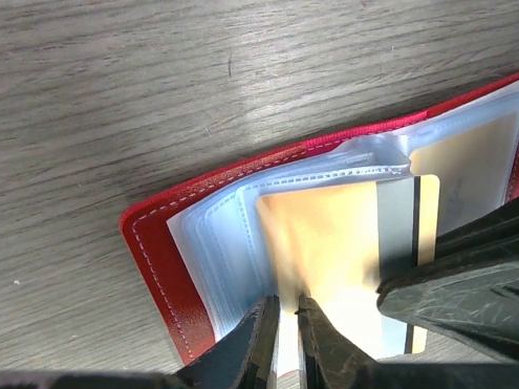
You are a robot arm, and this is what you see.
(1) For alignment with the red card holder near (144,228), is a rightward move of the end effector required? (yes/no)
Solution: no
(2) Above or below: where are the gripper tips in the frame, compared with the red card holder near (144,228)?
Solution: In the frame, the gripper tips are below the red card holder near (144,228).
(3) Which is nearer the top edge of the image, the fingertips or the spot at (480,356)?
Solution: The fingertips are nearer the top of the image than the spot at (480,356).
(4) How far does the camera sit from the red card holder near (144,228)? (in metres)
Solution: The red card holder near (144,228) sits about 0.116 m away.
